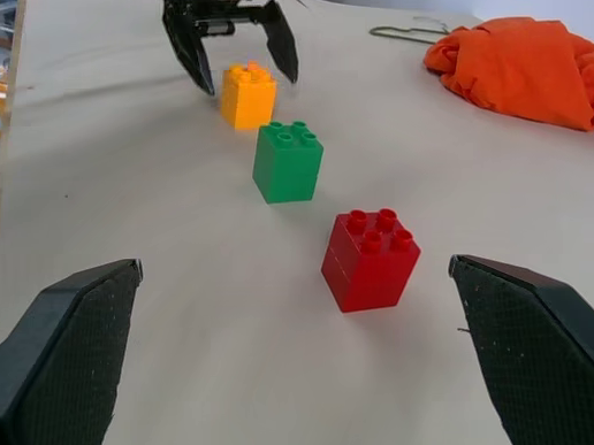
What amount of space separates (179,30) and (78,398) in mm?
338

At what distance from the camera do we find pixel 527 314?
0.08 metres

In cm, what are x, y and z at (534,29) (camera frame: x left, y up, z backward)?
(-25.3, 20.6, -49.6)

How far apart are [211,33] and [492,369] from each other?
0.35 metres

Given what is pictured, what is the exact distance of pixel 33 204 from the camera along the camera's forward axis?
240 mm

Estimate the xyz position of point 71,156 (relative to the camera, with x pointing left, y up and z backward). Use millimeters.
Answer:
(143, 42, -283)

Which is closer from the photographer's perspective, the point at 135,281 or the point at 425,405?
the point at 135,281

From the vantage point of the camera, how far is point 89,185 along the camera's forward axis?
0.26 m

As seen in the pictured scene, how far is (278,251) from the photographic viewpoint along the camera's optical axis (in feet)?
0.81

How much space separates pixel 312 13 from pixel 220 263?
2.032 ft

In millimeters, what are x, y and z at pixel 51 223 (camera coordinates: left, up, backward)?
(128, -1, -231)

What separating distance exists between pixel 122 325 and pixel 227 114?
289 millimetres

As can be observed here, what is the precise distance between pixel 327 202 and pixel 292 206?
0.97 inches

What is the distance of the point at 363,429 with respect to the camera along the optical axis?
0.558ft

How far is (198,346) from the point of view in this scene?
18.7cm

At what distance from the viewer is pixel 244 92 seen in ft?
1.10

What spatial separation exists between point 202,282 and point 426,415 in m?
0.11

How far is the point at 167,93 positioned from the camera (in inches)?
15.07

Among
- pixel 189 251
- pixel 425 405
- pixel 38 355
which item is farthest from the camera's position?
pixel 189 251

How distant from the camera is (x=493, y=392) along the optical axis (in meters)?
0.09

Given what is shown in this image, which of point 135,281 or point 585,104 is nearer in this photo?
point 135,281

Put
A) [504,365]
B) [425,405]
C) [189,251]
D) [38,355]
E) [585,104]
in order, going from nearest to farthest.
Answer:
1. [38,355]
2. [504,365]
3. [425,405]
4. [189,251]
5. [585,104]

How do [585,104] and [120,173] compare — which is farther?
[585,104]
